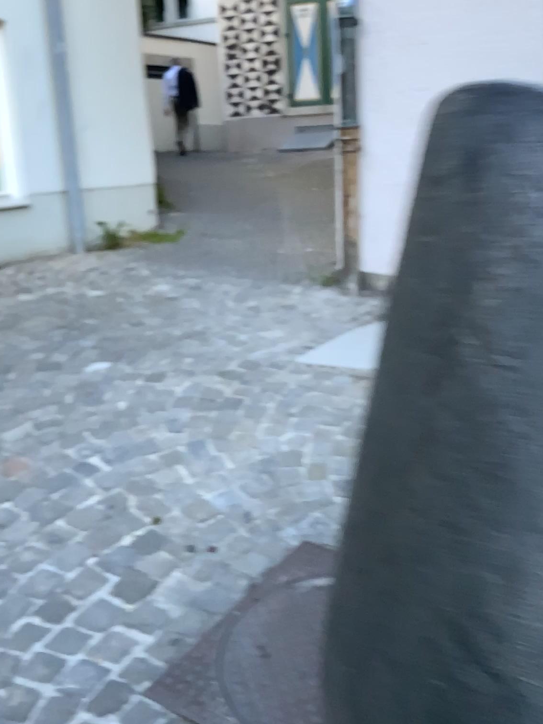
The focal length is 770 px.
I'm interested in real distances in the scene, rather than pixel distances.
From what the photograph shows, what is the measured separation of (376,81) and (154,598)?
10.3 feet

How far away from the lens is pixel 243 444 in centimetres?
261

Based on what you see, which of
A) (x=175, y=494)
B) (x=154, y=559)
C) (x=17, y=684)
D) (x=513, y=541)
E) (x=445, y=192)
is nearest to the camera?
(x=513, y=541)

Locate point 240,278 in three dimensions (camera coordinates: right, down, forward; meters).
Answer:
(-0.19, -0.50, 4.64)

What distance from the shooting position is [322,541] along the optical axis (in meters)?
2.18

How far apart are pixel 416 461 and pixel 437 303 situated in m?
0.14

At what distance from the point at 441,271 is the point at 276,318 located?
315cm

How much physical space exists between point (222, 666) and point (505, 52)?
317cm

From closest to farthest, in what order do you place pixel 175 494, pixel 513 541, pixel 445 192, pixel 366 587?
pixel 513 541 → pixel 445 192 → pixel 366 587 → pixel 175 494

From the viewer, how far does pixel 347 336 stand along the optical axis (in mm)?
3452

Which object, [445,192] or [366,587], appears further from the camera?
[366,587]

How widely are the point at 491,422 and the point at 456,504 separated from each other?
8 centimetres

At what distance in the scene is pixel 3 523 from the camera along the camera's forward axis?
87.9 inches

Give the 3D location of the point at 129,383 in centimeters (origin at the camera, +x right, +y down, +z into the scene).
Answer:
(-57, 8, 309)

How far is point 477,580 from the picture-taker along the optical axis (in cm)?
62

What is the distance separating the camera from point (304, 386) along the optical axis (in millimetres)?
3007

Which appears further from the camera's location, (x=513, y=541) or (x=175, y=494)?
(x=175, y=494)

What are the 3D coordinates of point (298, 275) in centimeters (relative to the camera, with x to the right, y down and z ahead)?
(16, -52, 465)

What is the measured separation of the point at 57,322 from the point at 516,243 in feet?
11.5

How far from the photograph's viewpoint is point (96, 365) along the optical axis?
3.27m

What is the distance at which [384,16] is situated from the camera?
394 centimetres

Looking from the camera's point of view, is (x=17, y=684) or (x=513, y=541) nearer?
(x=513, y=541)

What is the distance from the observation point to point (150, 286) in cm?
454
